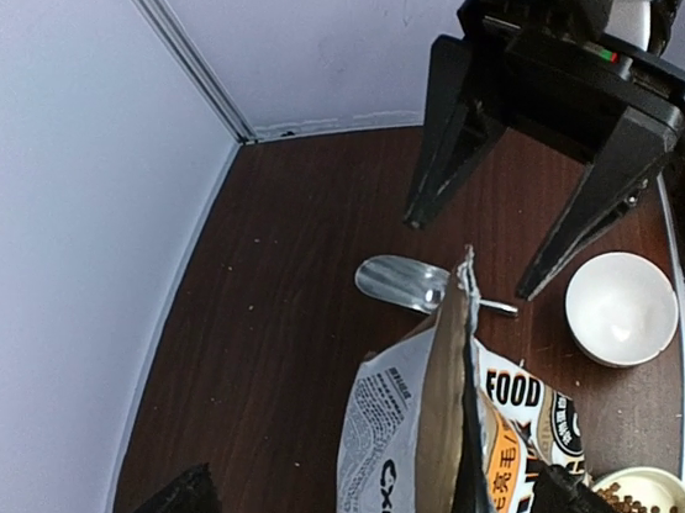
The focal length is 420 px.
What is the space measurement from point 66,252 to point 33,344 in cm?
13.3

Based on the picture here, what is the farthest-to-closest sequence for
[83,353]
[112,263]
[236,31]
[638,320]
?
[236,31] > [112,263] > [83,353] > [638,320]

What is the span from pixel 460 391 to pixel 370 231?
0.429m

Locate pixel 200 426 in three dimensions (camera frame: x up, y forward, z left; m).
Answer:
(-0.223, 0.501, 0.192)

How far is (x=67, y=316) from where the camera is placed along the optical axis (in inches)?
19.28

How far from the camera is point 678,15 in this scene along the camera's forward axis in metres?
0.370

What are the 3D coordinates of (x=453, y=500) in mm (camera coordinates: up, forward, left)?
(-81, 119, -36)

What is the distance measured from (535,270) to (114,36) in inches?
26.85

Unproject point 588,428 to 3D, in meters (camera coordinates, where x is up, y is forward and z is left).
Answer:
(-0.169, 0.336, -0.241)

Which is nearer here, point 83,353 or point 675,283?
point 675,283

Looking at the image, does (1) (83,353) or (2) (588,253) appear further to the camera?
(1) (83,353)

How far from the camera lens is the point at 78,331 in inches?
19.84

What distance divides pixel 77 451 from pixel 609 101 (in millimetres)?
684

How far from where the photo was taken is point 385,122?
2.230 feet

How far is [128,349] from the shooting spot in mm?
582

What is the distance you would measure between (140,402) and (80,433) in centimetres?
10.8

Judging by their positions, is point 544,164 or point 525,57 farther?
point 544,164

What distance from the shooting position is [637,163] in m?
0.108

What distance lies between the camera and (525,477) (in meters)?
0.167

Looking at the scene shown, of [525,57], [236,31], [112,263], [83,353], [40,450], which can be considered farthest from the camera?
[236,31]

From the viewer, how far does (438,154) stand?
0.151 metres

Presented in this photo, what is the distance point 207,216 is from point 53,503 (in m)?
0.534

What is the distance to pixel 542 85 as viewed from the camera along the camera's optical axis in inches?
5.40
